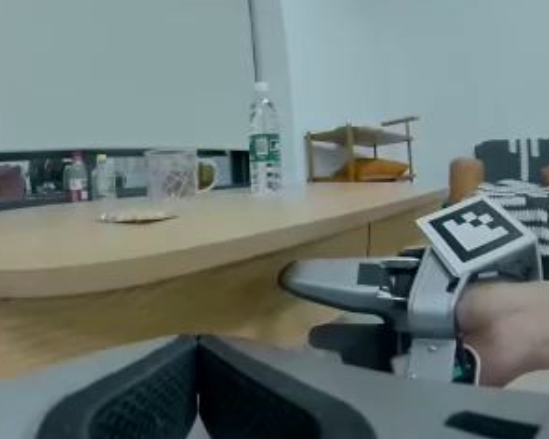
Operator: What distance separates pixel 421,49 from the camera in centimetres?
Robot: 180 cm
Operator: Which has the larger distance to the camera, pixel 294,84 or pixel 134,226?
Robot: Pixel 294,84
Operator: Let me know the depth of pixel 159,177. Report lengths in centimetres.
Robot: 43 cm
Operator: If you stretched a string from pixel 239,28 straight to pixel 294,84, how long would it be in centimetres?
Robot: 45 cm
